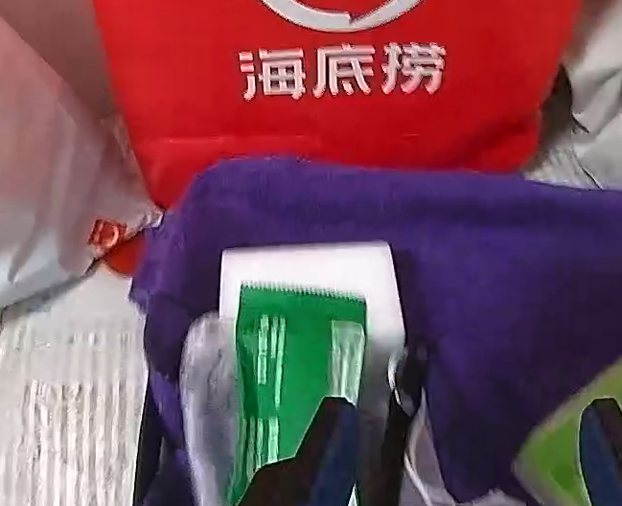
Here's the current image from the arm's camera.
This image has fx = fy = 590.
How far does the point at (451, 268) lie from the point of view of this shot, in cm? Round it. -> 30 cm.
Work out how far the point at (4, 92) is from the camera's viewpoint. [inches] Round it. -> 9 in.
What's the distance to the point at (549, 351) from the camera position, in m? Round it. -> 0.27 m.
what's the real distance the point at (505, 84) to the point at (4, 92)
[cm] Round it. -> 24 cm.
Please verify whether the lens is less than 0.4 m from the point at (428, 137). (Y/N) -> Y.
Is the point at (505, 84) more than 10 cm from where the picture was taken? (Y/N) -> Y.
